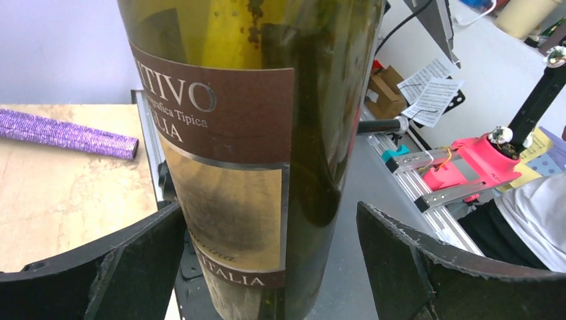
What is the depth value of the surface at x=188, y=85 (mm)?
Roughly 67mm.

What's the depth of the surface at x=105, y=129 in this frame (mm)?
Its depth is about 496mm.

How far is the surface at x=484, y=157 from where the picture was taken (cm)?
76.4cm from the camera.

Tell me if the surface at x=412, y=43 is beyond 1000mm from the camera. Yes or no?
yes

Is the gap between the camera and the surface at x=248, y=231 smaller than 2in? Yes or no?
no

